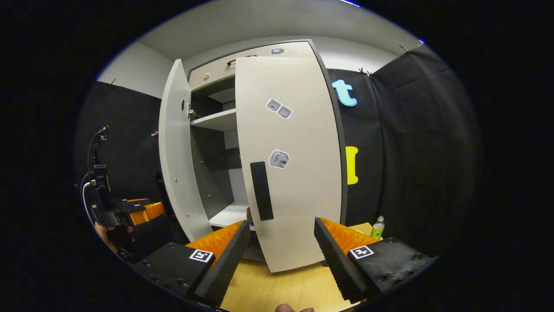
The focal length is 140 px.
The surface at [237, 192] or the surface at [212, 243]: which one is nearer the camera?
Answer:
The surface at [212, 243]
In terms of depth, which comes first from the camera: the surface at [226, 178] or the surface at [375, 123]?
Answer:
The surface at [226, 178]
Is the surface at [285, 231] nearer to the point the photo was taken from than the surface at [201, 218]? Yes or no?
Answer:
Yes
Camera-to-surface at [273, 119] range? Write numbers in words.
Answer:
Thirty-two centimetres
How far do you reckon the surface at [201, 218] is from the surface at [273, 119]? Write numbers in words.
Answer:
Forty-five centimetres
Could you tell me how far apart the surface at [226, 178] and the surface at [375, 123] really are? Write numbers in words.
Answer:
One hundred nineteen centimetres
